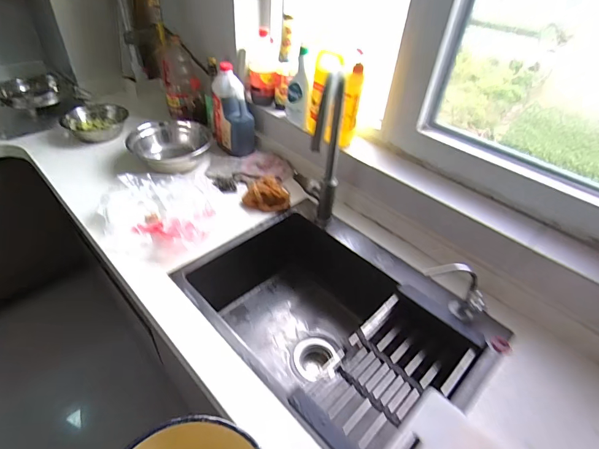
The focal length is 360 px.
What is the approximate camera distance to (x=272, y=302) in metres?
1.025

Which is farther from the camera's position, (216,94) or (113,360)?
(113,360)

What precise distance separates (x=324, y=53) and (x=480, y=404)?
85.1 centimetres

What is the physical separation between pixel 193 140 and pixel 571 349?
3.635 feet

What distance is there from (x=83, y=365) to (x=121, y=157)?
1.029 meters

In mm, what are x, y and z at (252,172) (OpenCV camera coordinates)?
(-144, -158, 1086)

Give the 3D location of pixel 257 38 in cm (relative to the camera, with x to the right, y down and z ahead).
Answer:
(-13.2, -57.8, 111.1)

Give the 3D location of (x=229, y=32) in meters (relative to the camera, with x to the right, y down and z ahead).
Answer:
(-0.222, -0.602, 1.120)

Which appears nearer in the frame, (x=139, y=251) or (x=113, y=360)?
(x=139, y=251)

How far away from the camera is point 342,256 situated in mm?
1013

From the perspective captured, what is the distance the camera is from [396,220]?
0.959m

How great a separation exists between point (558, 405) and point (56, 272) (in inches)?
72.97

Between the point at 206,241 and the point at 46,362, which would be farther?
the point at 46,362

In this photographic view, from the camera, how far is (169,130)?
3.712 feet

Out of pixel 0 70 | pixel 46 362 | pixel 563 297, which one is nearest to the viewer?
pixel 563 297

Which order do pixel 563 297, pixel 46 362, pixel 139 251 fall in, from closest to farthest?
pixel 563 297, pixel 139 251, pixel 46 362

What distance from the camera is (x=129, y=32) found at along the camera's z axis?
143.3 cm

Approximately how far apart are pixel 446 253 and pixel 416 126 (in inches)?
12.88

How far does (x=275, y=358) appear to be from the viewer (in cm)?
89.7

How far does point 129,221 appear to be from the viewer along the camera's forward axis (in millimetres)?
902

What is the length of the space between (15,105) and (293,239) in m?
1.151

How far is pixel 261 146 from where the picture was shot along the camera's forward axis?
48.38 inches

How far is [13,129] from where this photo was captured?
4.348 ft
